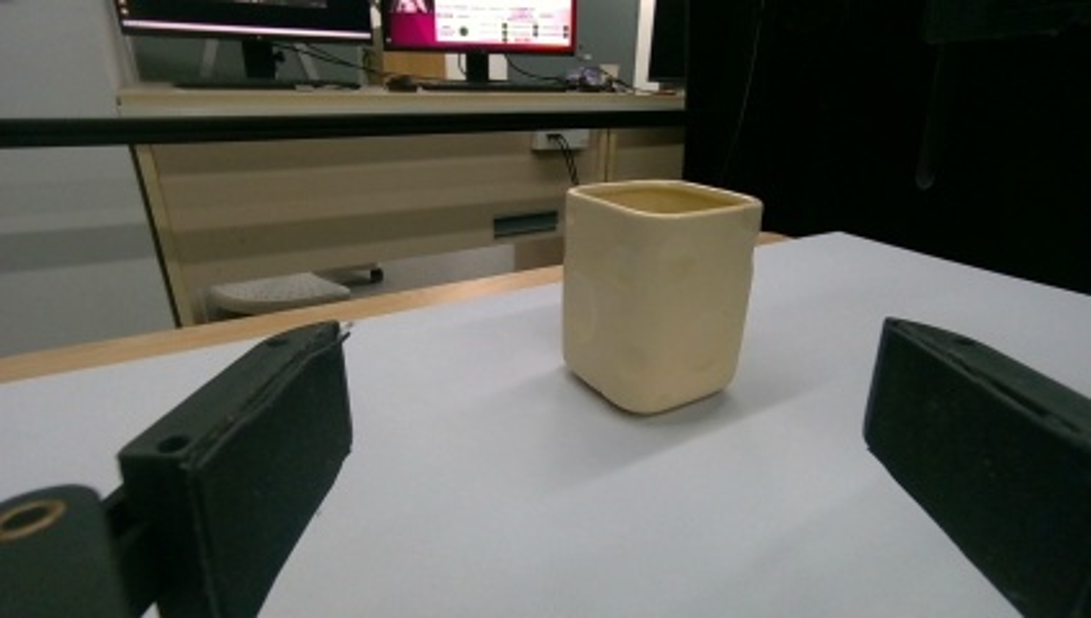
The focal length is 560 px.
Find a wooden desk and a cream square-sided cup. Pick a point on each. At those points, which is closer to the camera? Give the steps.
Wooden desk: pixel (387, 181), depth ≈ 139.8 cm
Cream square-sided cup: pixel (660, 297), depth ≈ 26.3 cm
Depths: 26.3 < 139.8
Answer: cream square-sided cup
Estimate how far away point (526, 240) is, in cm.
166.4
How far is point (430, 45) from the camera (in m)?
1.666
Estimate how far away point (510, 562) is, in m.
0.207
